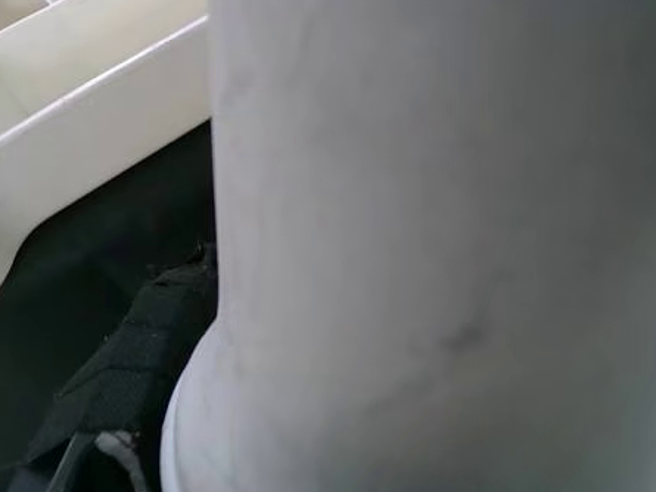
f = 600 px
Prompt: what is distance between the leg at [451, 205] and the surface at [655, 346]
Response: ~1.0 inches

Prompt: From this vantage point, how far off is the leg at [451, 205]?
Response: ~2.0 inches

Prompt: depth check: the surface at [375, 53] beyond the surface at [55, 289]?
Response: No

